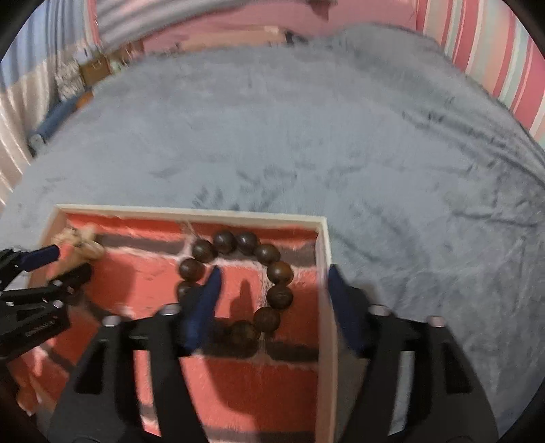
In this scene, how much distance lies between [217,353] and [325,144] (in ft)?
0.911

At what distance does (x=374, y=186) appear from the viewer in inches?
9.08

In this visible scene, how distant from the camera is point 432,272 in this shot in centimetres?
16.2

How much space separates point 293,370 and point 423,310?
0.127 meters

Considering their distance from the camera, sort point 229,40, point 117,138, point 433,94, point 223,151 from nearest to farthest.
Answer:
point 223,151 → point 117,138 → point 433,94 → point 229,40

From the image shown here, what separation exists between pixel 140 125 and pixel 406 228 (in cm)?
46.9

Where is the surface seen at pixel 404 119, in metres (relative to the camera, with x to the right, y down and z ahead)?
(0.274, -0.202, 0.341)

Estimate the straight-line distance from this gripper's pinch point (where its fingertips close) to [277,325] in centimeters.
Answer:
4.1

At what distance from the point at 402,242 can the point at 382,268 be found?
4.1 centimetres

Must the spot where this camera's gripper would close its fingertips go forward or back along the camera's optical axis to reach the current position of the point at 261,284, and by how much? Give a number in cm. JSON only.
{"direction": "forward", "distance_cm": 3.5}

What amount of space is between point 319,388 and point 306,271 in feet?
0.321

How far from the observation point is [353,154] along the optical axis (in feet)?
0.874

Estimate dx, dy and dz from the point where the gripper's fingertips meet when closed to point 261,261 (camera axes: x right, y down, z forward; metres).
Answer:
(-0.010, 0.000, 0.040)

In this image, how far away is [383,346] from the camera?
2.22 inches

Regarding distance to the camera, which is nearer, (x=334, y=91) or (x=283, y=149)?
(x=283, y=149)

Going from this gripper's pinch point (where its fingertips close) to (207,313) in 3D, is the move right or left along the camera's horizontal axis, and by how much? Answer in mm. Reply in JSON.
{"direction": "left", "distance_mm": 31}

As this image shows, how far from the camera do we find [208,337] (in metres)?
0.137

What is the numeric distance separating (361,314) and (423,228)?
17.6cm

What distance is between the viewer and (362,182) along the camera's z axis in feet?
0.772

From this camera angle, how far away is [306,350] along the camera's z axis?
133mm

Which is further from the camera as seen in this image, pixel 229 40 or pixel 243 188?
pixel 229 40

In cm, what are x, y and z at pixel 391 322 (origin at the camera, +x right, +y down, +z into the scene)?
(4.9, 4.3, 6.8)

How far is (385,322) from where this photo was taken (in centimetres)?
6.9

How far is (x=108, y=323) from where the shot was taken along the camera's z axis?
5.7 cm

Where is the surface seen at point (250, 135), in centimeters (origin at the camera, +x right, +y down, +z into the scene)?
(-3.1, -11.7, 28.6)

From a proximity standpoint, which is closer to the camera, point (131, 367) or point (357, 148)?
point (131, 367)

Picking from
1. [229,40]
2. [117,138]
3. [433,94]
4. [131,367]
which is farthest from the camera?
[229,40]
